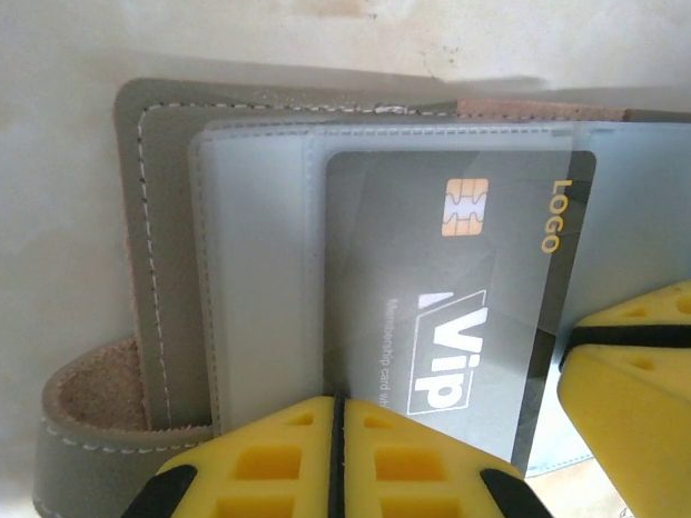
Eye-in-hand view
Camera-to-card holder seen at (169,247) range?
~7.1 cm
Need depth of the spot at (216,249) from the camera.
~7.1 cm
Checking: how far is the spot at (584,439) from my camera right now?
~9.7 cm
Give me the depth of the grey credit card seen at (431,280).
~8.8 cm
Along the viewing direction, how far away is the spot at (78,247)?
~6.9 cm
